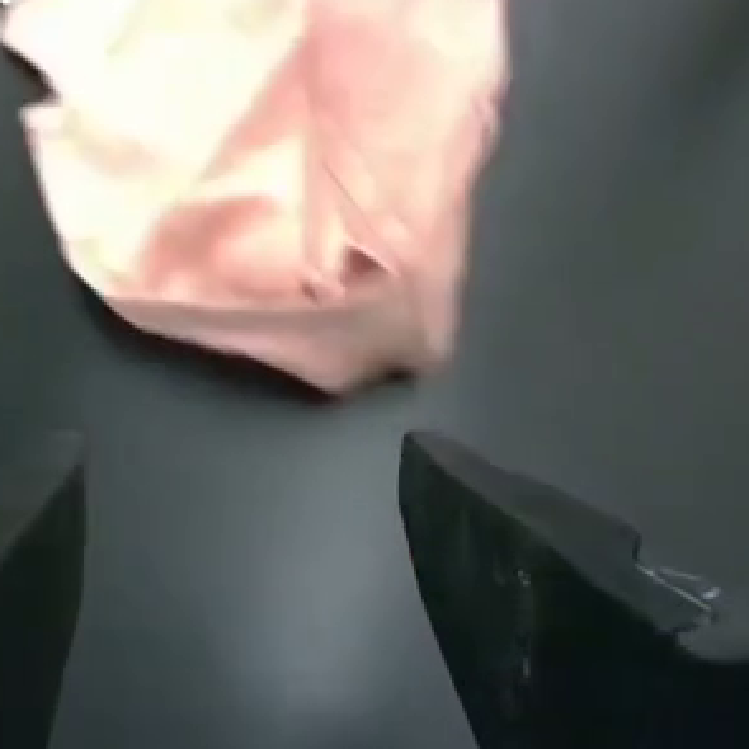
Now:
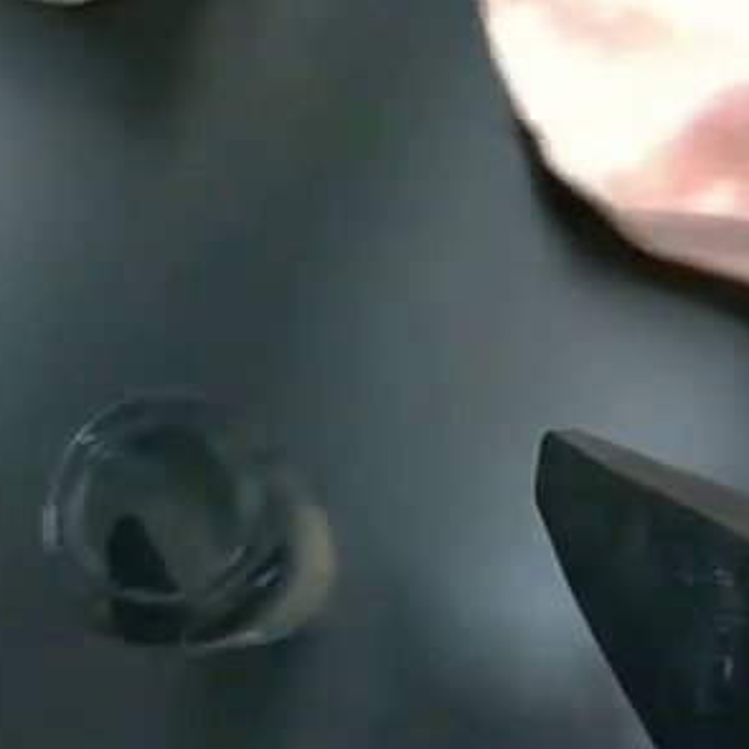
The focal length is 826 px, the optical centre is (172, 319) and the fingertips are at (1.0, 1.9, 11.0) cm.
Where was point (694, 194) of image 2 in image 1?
[161, 284]
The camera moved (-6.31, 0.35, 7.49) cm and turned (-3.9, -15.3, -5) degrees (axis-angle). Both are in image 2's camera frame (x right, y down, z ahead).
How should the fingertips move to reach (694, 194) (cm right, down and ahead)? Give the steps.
Match in image 1: (161, 284)
Lens distortion: small
Without the rotation = (161, 284) rotated by (3.9, 15.3, 5) degrees = (392, 234)
Disparity in x = 392 − 694 = -302 px
Pixels from centre = 392 − 172 = 220 px
Depth = (focal length × move right − pixels from centre × move ahead) ÷ disparity = (826 × (-6.31) − 220 × 7.49) ÷ (-302) = (-5212.06 − 1647.8) ÷ (-302) = -6859.86 ÷ (-302) = 22.7 cm
Right of the camera ≈ 14.5 cm
Down from the camera ≈ -3.5 cm
From the fingertips = (right, down, depth) − fingertips = (14.5, -3.5, 22.7) − (1.0, 1.9, 11.0) = (13.5, -5.4, 11.7) cm
Would the fingertips close on that exact spot? no
